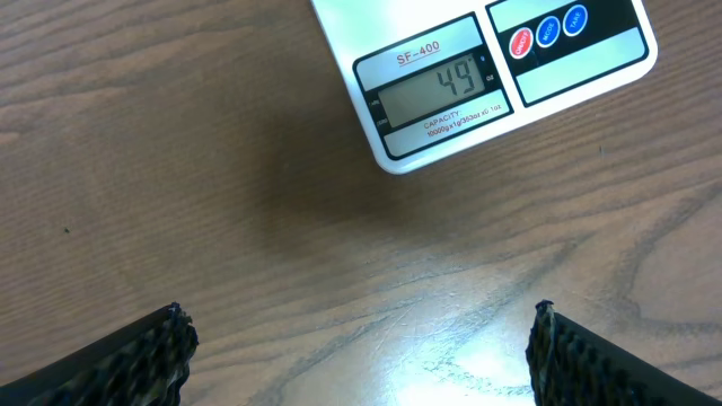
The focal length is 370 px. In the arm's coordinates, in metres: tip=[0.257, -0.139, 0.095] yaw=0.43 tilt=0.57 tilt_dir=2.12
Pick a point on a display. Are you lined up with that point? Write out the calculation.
Display: pixel (438, 90)
Where the gripper would land: (372, 286)
Error right in the picture ≈ 0.033 m
Error up in the picture ≈ 0.100 m
Picture right, in the arm's axes = (cos(yaw), sin(yaw)) = (cos(0.43), sin(0.43)) = (0.909, 0.417)
Picture up, in the arm's axes = (-sin(yaw), cos(yaw)) = (-0.417, 0.909)
Move = error right × picture right + error up × picture up = 0.033 × (0.909, 0.417) + 0.100 × (-0.417, 0.909) = (-0.012, 0.105) m
Goal = tip + move = (0.257, -0.139) + (-0.012, 0.105) = (0.245, -0.034) m
Distance to move = √((-0.012)² + 0.105²) = 0.106 m
Lined up (within 0.02 m)? 0.106 ≥ 0.02, so no
